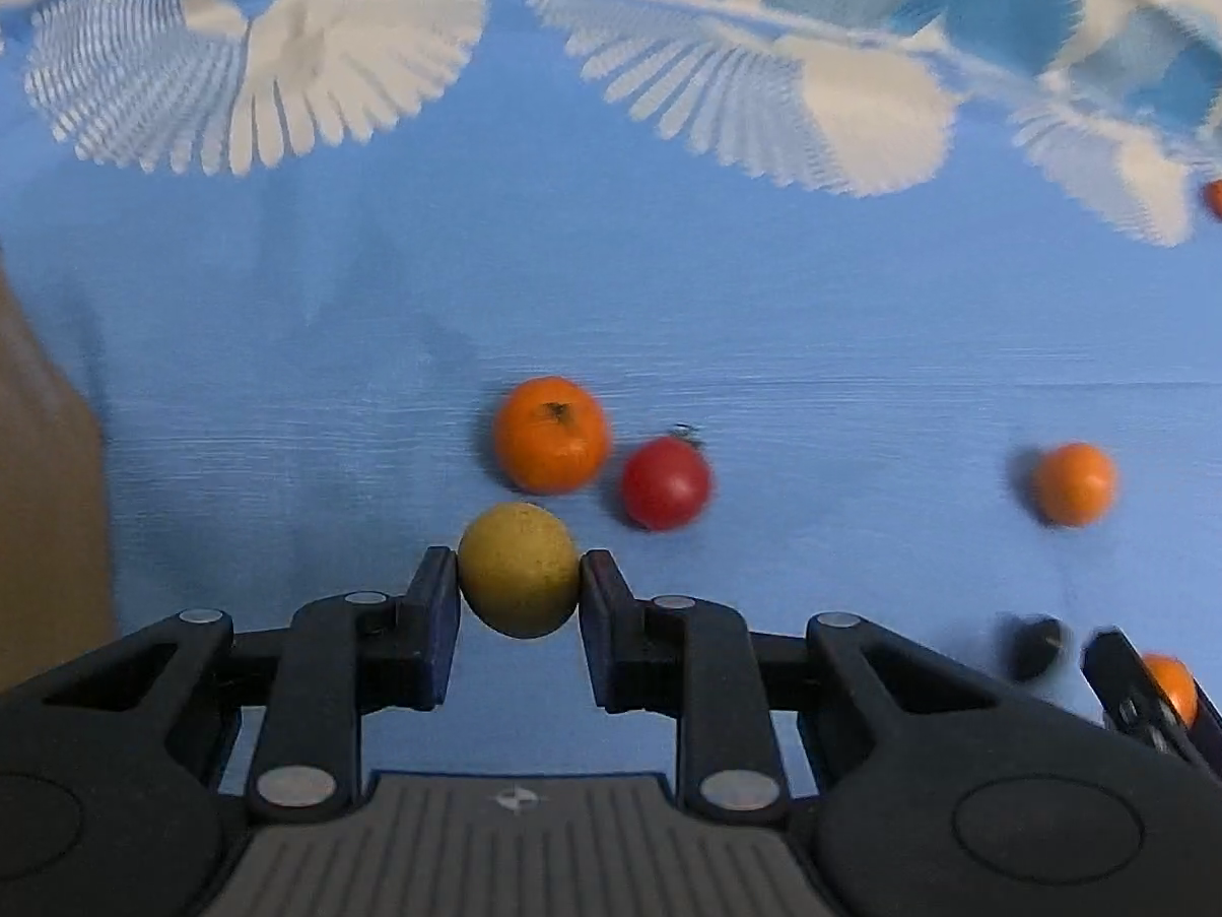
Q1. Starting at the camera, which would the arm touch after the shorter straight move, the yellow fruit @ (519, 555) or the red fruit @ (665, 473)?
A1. the yellow fruit

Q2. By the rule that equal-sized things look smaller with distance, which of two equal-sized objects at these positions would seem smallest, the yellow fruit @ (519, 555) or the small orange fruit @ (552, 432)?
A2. the small orange fruit

